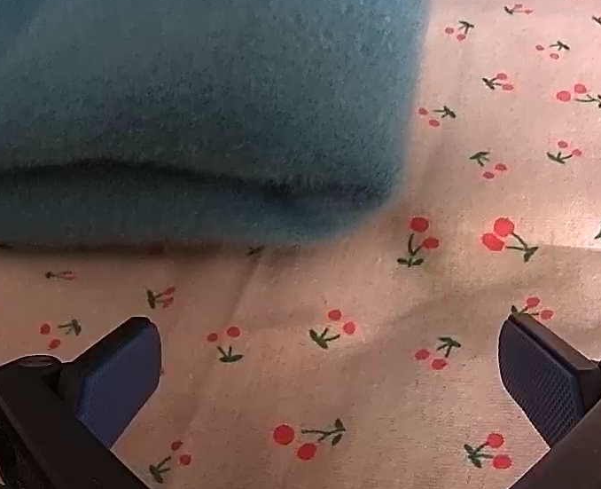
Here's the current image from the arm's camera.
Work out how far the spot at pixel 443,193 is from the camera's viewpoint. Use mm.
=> approximately 213 millimeters
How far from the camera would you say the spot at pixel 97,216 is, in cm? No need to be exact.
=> approximately 20 centimeters
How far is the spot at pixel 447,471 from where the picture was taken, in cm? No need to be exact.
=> approximately 15 centimeters
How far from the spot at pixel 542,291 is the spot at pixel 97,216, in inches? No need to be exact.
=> approximately 5 inches
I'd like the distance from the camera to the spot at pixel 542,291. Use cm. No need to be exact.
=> approximately 19 centimeters
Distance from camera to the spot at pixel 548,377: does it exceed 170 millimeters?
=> no
